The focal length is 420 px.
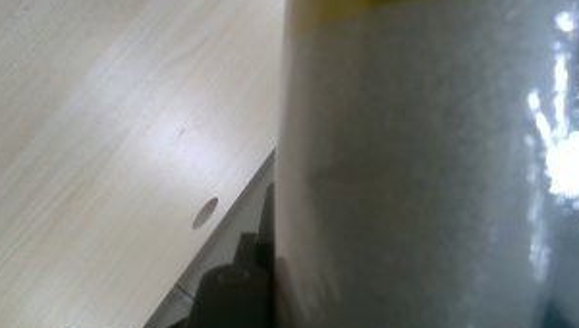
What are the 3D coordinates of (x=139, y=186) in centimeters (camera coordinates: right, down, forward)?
(-12.3, 1.9, 35.1)

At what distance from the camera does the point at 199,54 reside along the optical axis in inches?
13.02

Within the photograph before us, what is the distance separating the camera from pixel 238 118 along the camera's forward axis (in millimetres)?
480

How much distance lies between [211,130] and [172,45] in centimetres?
14.0

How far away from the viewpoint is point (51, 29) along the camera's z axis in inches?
7.82

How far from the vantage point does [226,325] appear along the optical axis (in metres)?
0.066

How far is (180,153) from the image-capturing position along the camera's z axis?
388 millimetres

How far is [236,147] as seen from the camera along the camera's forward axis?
520 millimetres

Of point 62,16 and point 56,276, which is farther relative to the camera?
point 56,276

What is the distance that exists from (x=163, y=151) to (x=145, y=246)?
121 mm

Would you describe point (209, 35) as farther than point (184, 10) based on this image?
Yes

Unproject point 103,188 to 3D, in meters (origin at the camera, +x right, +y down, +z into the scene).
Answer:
(-0.133, 0.017, 0.303)

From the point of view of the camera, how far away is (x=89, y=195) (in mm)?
293

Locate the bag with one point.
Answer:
(435, 191)

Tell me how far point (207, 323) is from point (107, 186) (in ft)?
0.884

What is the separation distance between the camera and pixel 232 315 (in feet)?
0.222

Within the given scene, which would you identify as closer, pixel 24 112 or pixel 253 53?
pixel 24 112

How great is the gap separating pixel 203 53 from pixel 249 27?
0.070 metres
